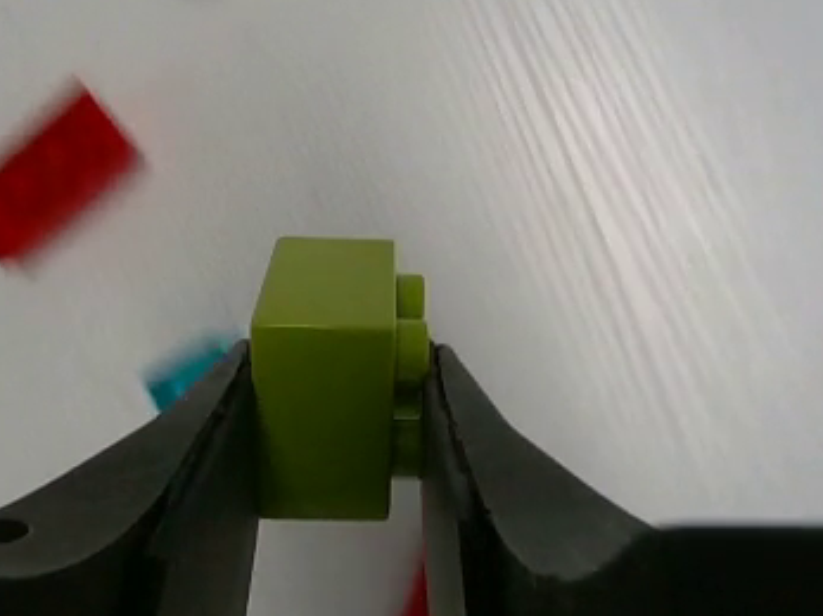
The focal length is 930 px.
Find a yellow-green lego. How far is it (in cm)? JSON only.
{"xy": [326, 344], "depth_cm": 12.3}
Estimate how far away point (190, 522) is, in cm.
8.6
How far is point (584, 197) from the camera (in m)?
0.312
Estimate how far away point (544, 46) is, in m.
0.314
